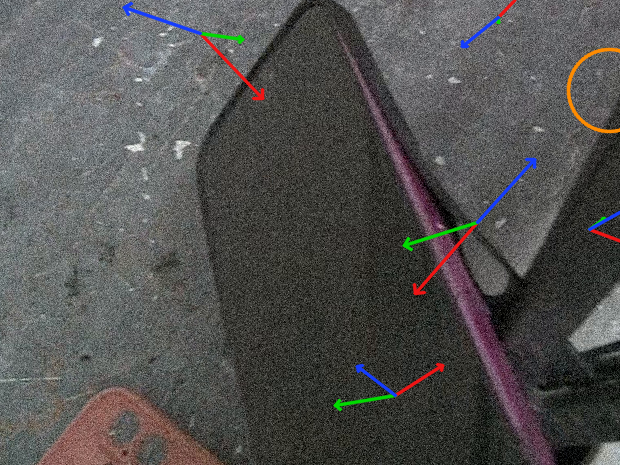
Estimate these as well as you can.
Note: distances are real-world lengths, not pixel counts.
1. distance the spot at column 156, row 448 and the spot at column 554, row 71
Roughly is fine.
28cm
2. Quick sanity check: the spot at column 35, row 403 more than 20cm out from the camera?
Yes
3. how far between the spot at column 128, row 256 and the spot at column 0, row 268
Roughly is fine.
6cm
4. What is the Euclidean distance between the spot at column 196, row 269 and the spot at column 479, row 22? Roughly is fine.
21cm
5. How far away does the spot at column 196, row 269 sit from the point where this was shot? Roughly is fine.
30cm
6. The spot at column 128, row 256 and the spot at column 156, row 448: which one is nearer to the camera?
The spot at column 156, row 448
